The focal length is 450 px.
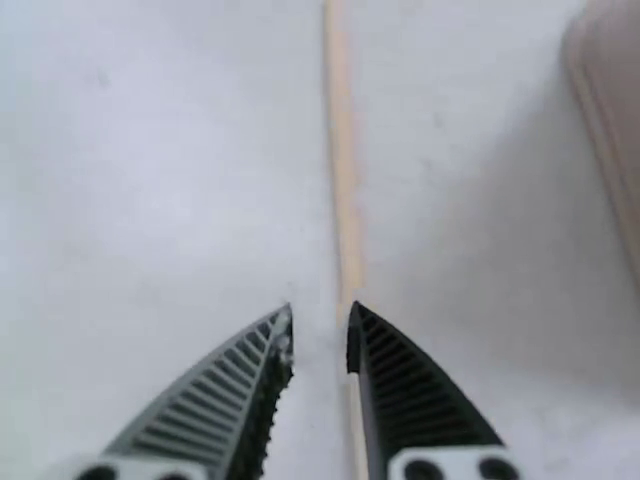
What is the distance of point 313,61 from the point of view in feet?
0.489

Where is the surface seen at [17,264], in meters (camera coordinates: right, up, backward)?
(-0.114, -0.009, -0.170)

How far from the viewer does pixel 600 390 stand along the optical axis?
147 mm

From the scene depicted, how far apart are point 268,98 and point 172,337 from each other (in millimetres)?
90

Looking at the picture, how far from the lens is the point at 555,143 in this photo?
143 mm

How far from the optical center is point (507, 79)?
0.143 m

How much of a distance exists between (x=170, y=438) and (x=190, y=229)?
0.287 feet

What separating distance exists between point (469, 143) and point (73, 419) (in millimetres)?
174

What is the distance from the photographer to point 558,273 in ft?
0.479

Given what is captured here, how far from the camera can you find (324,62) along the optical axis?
148 millimetres

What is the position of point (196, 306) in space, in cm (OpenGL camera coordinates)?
(-4.4, -2.3, -16.0)

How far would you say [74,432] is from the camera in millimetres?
171

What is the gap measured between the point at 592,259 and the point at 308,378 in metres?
0.101

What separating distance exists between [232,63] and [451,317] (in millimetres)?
112

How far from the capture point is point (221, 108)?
6.07 inches

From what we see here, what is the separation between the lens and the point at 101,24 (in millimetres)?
159

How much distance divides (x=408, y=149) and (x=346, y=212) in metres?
0.029

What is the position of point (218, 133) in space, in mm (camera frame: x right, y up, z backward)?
(-35, 37, -155)
